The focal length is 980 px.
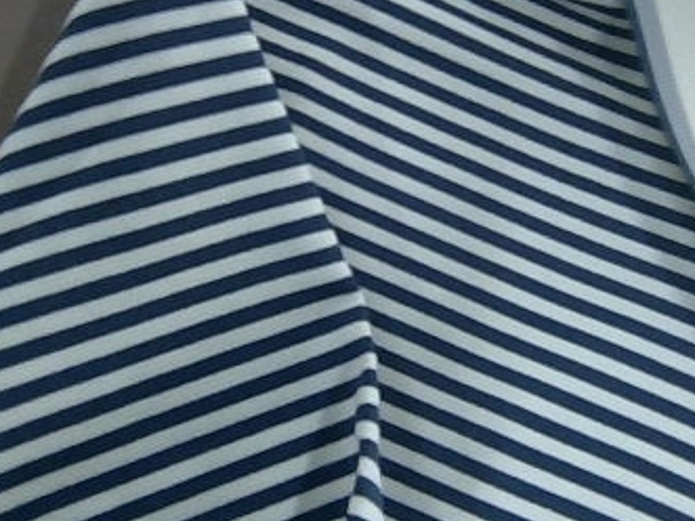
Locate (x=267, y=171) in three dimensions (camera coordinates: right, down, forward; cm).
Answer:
(-1.5, -1.7, 18.1)

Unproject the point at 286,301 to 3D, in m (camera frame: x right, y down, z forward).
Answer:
(-0.011, 0.007, 0.178)

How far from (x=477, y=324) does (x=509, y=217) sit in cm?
2.4

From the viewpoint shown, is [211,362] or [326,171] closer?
[211,362]

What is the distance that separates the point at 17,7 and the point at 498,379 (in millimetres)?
119

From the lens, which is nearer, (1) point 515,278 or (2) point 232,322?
(2) point 232,322

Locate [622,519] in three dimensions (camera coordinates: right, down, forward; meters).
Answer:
(0.052, 0.049, 0.187)

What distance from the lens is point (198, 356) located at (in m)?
0.173

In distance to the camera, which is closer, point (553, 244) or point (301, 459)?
point (301, 459)

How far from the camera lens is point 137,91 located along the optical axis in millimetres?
181

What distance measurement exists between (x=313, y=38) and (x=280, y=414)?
78 mm

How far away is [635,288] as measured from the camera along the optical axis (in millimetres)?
200

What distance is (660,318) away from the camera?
0.200 metres

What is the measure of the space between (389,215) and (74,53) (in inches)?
2.66

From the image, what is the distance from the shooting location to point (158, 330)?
17.3 centimetres

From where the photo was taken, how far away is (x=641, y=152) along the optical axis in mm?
208

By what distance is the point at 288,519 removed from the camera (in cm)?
17.1

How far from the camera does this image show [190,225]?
177 mm

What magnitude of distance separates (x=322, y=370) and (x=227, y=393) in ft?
0.057

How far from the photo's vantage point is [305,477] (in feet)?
0.566

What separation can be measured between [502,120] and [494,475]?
0.239 feet
